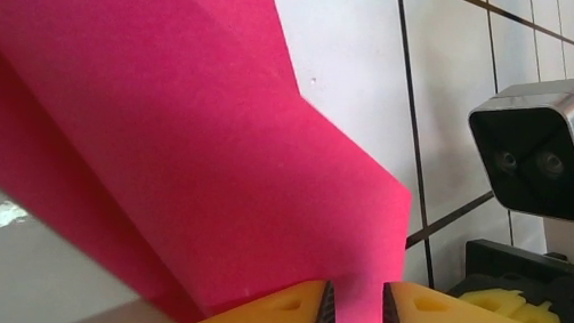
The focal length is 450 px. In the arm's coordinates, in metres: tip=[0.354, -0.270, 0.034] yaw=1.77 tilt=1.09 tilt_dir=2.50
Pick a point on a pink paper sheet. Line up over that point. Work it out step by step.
Pink paper sheet: pixel (255, 200)
Going straight down, the gripper lands at: (343, 299)
Offset right in the picture ≈ -0.026 m
Offset up in the picture ≈ 0.021 m
Picture right, in the arm's axes = (cos(yaw), sin(yaw)) = (cos(1.77), sin(1.77)) = (-0.198, 0.980)
Picture up, in the arm's axes = (-sin(yaw), cos(yaw)) = (-0.980, -0.198)
Move = offset right × picture right + offset up × picture up = -0.026 × (-0.198, 0.980) + 0.021 × (-0.980, -0.198) = (-0.015, -0.030) m
Goal = tip + move = (0.354, -0.270) + (-0.015, -0.030) = (0.339, -0.300) m
Length of the move = √((-0.015)² + (-0.030)²) = 0.034 m
Lined up already (within 0.02 m)? 0.034 ≥ 0.02, so no
